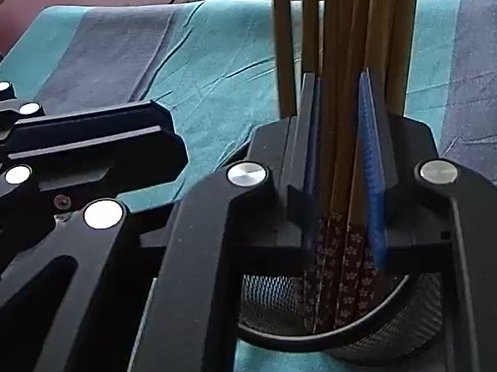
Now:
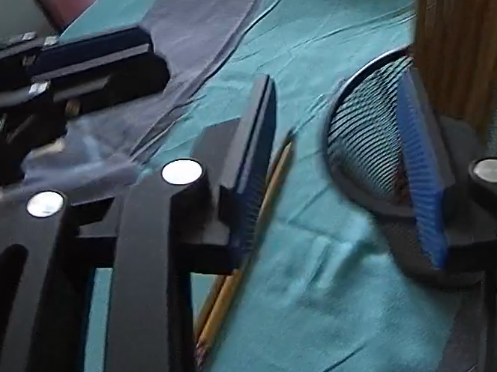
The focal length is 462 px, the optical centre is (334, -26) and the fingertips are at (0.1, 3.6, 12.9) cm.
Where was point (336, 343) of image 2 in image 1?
out of view
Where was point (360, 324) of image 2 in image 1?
out of view
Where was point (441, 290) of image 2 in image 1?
[360, 365]
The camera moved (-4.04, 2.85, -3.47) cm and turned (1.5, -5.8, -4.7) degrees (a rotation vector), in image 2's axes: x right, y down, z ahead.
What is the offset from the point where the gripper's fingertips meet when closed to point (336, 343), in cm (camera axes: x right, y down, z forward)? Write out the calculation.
Same point in image 1: out of view, so can't triangulate
Depth by eye ≈ 17.2 cm
Right of the camera ≈ 0.1 cm
Down from the camera ≈ 18.1 cm
Offset = (right, down, depth) − fingertips = (0.1, 18.1, 17.2) − (0.1, 3.6, 12.9) = (0.0, 14.5, 4.3) cm
Would the fingertips close on that exact spot? no
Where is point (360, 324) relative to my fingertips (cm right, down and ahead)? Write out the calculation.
Same point in image 1: out of view, so can't triangulate
Depth by eye ≈ 17.8 cm
Right of the camera ≈ 1.3 cm
Down from the camera ≈ 17.2 cm
Offset = (right, down, depth) − fingertips = (1.3, 17.2, 17.8) − (0.1, 3.6, 12.9) = (1.2, 13.6, 4.9) cm
Would the fingertips close on that exact spot? no
